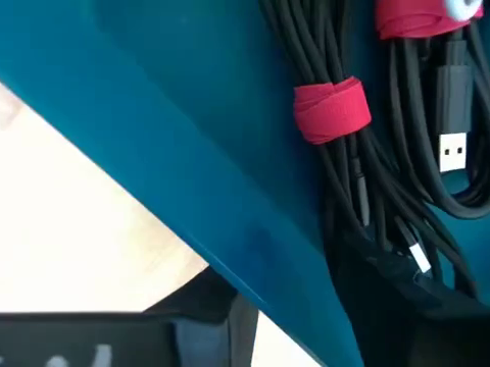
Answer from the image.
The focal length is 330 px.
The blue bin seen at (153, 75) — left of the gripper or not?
yes
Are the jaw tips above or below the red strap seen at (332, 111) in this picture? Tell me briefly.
The jaw tips appear below the red strap seen at (332, 111) in the picture.
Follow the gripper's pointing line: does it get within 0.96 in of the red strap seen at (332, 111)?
no
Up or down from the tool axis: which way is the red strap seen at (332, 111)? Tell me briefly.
The gripper should go up.
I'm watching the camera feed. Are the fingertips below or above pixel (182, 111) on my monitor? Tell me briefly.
The fingertips appear below pixel (182, 111) in the picture.
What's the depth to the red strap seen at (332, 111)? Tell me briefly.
It's about 4.0 in away.
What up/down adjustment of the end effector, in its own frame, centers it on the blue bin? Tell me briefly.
Estimate: 2.0 in up.
